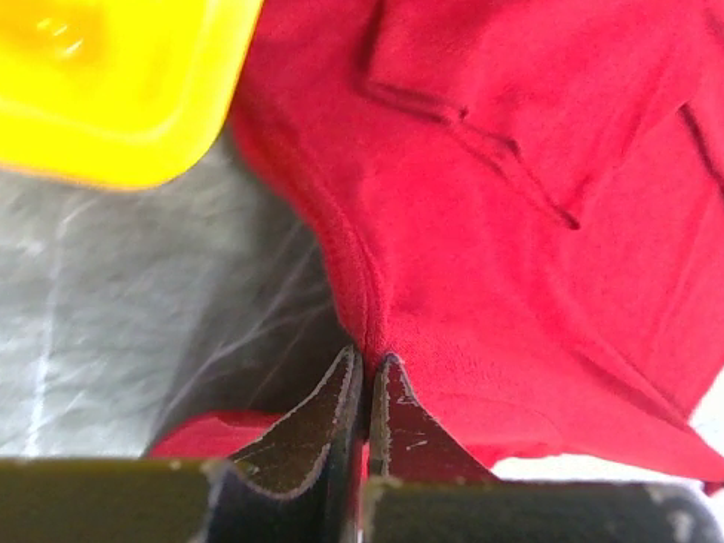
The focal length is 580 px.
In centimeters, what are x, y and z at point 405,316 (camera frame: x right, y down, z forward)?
(2.0, 2.0, 26.0)

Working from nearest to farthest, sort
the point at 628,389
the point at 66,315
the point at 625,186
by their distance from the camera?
the point at 66,315 → the point at 625,186 → the point at 628,389

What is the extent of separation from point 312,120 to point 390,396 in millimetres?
122

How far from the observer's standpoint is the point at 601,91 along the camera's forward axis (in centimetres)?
27.6

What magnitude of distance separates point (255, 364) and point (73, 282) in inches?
3.07

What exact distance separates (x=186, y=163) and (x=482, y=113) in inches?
5.87

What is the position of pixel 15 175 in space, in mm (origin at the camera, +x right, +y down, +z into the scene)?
(-94, -26, 163)

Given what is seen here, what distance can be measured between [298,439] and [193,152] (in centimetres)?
6.5

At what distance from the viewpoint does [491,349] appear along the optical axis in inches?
11.86

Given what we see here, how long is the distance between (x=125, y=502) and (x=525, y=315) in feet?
0.98

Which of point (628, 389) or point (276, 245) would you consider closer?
point (276, 245)

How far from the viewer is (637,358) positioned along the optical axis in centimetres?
44.2

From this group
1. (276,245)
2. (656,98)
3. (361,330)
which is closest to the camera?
(361,330)

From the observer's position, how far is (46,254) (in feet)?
0.57

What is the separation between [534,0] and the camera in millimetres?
220

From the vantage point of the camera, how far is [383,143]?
0.22 metres

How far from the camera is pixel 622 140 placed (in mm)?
298

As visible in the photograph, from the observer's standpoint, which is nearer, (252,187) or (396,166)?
(252,187)

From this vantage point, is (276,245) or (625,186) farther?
(625,186)

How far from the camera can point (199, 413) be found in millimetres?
231

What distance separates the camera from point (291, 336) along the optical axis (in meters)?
0.24

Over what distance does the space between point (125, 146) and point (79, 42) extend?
56 millimetres

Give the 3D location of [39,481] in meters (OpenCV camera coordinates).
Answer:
(-0.019, 0.012, 0.034)
